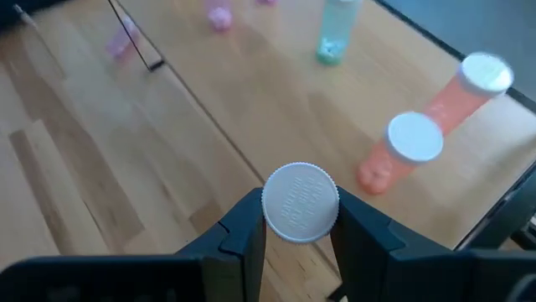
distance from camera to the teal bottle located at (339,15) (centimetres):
19
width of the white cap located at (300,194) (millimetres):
25
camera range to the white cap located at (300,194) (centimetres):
9
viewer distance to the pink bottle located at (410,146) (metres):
0.13
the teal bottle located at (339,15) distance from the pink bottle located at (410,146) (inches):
4
